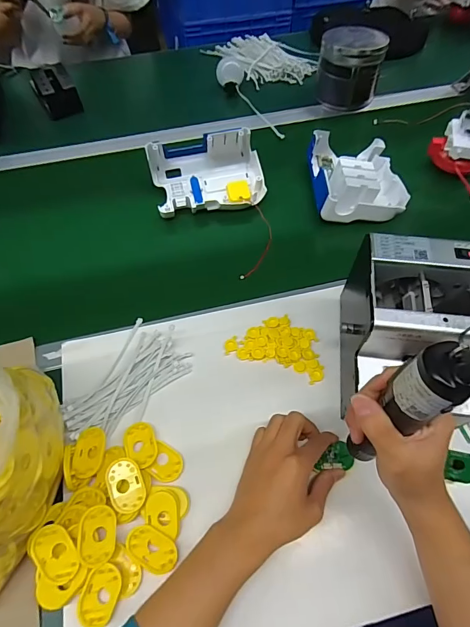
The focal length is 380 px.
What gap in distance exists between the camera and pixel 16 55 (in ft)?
3.682

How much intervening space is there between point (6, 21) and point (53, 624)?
48.54 inches

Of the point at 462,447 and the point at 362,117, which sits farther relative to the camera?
the point at 362,117

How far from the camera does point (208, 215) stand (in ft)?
2.162

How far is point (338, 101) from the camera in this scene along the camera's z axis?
0.788 meters

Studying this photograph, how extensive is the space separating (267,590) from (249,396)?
0.683 feet

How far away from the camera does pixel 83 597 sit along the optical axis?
1.231 ft

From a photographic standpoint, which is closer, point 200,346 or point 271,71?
point 200,346

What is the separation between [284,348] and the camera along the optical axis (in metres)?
0.514

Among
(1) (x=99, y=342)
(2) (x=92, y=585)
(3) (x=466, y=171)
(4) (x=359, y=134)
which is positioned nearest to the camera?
(2) (x=92, y=585)

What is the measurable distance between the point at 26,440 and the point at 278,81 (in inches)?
34.65

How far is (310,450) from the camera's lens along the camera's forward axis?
0.405m

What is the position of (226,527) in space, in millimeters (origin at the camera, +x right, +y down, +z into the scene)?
(-9, 212, 377)

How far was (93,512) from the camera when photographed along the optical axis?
1.275 ft

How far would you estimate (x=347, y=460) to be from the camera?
1.427 feet

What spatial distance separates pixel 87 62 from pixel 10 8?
218mm

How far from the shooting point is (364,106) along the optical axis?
0.813 meters

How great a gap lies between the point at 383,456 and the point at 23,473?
30.3 centimetres

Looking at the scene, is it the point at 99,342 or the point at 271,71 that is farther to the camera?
the point at 271,71

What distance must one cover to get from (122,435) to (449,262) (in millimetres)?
423

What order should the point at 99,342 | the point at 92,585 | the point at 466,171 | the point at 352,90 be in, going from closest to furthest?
the point at 92,585 < the point at 99,342 < the point at 466,171 < the point at 352,90

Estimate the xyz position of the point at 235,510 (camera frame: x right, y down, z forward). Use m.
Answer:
(0.001, 0.201, 0.388)

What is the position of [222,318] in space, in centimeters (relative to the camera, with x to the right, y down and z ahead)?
(-1.8, 0.7, 52.5)
